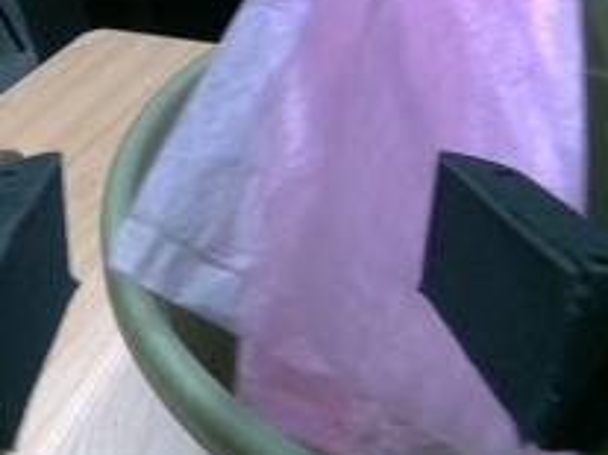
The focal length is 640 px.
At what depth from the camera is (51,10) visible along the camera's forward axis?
1483 mm

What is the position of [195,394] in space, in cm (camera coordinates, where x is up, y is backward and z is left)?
(-3.2, -12.3, 2.1)

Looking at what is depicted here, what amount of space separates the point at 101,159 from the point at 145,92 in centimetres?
10.6

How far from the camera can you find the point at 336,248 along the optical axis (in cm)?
15.4

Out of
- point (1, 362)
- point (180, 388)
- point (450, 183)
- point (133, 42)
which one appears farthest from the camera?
point (133, 42)

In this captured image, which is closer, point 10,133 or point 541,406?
point 541,406

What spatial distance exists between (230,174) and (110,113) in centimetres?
45.8

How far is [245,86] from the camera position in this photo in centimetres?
14.9

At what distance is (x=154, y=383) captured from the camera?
130 mm

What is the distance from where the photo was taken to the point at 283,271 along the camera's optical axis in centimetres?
14.5

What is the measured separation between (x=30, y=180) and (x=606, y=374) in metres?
0.077

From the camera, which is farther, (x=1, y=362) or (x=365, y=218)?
(x=365, y=218)

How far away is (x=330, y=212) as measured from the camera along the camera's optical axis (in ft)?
0.507

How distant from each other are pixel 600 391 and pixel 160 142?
14.3 centimetres

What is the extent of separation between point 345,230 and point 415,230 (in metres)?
0.020

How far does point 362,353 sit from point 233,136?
0.190 ft

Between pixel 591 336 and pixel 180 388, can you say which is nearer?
pixel 591 336

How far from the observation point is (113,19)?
1523 millimetres

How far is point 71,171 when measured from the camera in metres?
0.498

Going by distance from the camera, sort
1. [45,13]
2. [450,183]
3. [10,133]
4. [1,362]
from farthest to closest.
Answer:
[45,13], [10,133], [450,183], [1,362]

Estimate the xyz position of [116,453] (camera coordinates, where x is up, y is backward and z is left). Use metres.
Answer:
(-0.116, -0.323, 0.097)

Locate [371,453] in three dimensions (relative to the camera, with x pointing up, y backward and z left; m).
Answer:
(-0.051, -0.150, -0.014)

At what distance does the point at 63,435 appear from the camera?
32.9 cm
